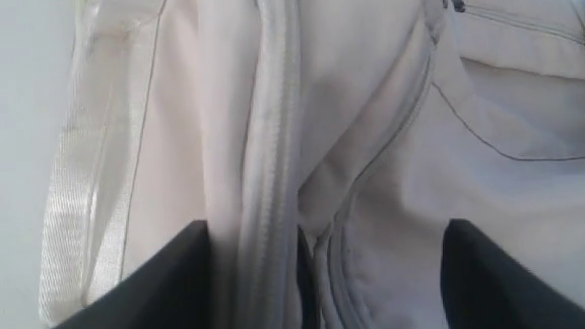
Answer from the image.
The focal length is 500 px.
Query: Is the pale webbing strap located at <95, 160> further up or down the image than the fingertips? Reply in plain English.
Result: The pale webbing strap located at <95, 160> is further up in the image.
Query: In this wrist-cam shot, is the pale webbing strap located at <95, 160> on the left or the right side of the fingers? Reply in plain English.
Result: I'm going with left.
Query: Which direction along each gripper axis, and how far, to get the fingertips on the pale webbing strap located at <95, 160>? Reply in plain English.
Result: Move the gripper 10.1 cm left, 2.1 cm down and 9.9 cm forward.
